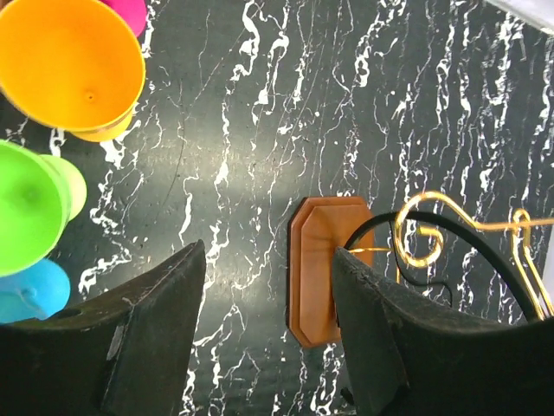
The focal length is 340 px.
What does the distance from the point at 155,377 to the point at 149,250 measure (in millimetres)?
327

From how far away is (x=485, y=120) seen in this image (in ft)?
1.936

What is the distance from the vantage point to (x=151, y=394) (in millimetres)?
86

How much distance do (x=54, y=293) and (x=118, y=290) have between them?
332 mm

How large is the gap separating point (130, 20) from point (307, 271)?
0.365 meters

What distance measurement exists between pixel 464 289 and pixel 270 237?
40.7 centimetres

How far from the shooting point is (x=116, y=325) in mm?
67

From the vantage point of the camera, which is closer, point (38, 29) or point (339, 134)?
point (38, 29)

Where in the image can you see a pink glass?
(128, 10)

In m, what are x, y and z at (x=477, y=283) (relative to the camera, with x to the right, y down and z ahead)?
(0.387, 0.138, 0.630)

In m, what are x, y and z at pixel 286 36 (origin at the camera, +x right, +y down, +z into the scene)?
(0.019, -0.221, 0.431)

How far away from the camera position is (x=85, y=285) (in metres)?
0.372

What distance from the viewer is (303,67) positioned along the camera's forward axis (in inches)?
17.52

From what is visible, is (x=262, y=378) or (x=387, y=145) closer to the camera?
(x=262, y=378)

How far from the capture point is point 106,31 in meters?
0.225

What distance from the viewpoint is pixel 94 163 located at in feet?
1.190

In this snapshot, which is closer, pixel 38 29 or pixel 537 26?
pixel 38 29

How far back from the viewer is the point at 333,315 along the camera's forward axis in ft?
1.610
